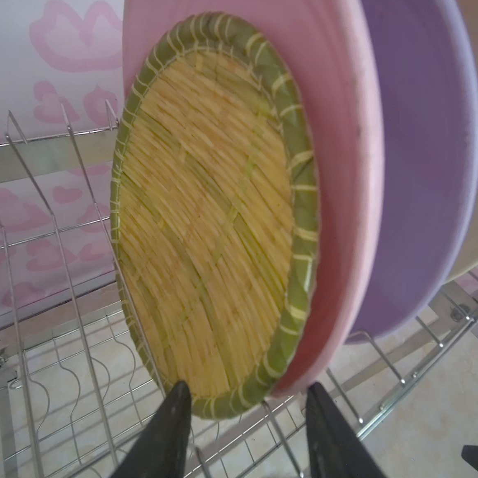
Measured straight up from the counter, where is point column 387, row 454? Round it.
It's 0 inches up.

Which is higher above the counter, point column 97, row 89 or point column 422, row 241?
It's point column 422, row 241.

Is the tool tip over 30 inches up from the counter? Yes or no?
no

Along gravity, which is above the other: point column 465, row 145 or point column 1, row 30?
Point column 465, row 145 is higher.

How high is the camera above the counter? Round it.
The camera is at 20 inches.

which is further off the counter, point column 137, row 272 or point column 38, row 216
Point column 137, row 272 is higher.

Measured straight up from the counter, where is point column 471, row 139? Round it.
It's 18 inches up.

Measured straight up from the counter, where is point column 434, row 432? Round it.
Its height is 0 inches.

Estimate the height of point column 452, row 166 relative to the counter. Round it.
It's 18 inches up.

